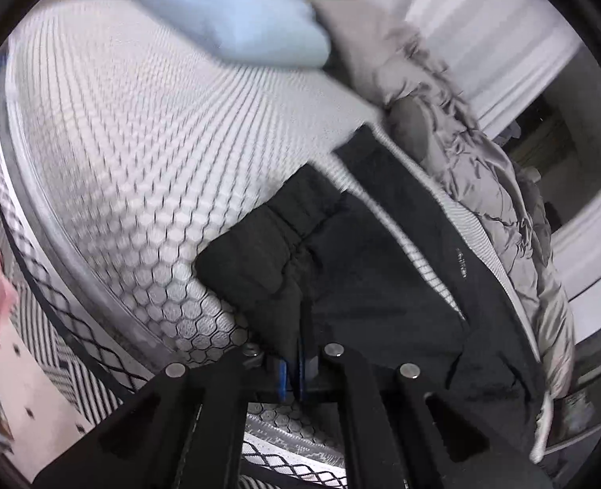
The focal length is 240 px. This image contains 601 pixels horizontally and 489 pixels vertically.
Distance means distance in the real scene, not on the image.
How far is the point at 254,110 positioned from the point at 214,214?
15.3cm

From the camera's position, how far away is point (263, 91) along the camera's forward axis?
266mm

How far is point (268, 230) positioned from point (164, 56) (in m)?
0.25

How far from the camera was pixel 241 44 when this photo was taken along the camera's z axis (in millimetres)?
256

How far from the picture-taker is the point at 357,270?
17.8 cm

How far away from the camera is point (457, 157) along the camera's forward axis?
24.89 inches

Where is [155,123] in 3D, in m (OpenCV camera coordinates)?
(-0.107, -0.089, 0.141)

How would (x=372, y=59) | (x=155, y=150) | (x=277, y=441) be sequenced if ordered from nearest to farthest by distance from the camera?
(x=277, y=441)
(x=155, y=150)
(x=372, y=59)

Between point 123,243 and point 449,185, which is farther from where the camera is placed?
point 449,185

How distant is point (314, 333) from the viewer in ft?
0.30

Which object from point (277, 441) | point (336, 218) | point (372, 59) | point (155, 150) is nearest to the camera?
point (277, 441)

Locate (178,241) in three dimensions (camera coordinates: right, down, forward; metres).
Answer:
(-0.064, -0.001, 0.117)

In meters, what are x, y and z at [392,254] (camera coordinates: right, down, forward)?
(0.082, 0.009, 0.206)

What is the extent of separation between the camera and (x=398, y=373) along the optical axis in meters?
0.07

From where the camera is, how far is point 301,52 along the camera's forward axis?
395 mm

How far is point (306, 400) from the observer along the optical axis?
0.07 meters

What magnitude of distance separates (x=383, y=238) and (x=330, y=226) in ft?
0.20

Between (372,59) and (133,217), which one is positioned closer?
(133,217)

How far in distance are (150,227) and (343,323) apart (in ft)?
0.44

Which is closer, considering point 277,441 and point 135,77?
point 277,441

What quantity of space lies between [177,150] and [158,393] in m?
0.15

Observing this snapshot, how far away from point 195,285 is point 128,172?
80 mm

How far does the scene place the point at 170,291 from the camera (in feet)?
0.34
